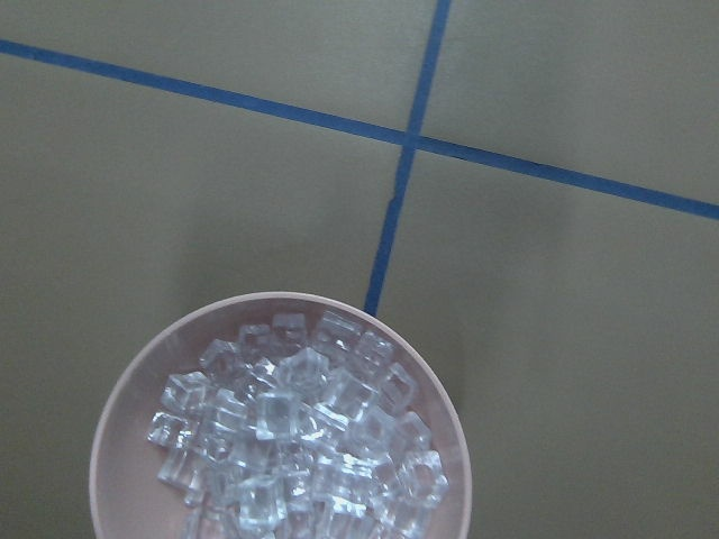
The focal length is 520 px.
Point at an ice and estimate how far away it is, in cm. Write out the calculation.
Pixel: (185, 393)
Endpoints: (167, 383), (206, 400)
Span in pixels = sqrt((206 - 167)^2 + (400 - 383)^2) = 43 px
Real span: about 2.6 cm
Distance from the camera = focal length * real span / span in pixels = 520 * 2.6 / 43 = 31.4 cm
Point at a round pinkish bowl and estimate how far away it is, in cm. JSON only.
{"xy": [133, 505], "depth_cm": 30.5}
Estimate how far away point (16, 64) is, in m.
0.39
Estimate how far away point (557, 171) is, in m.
0.38
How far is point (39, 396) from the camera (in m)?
0.38
